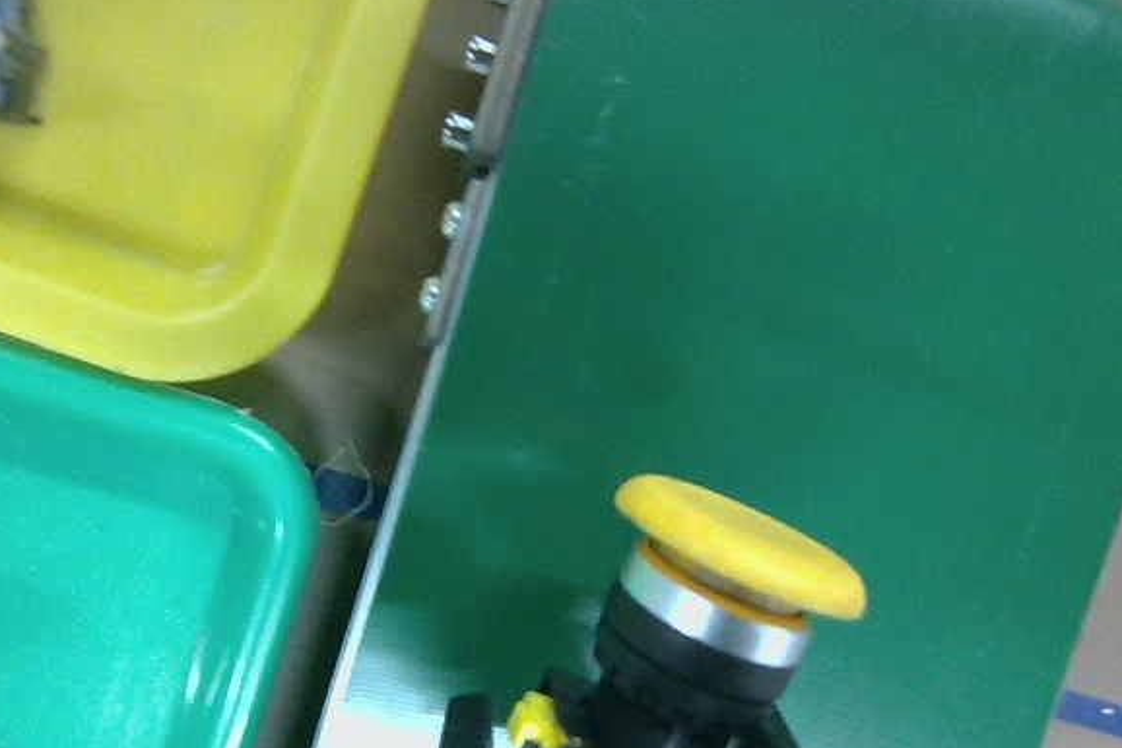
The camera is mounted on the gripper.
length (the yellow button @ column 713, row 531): 1.6 inches.
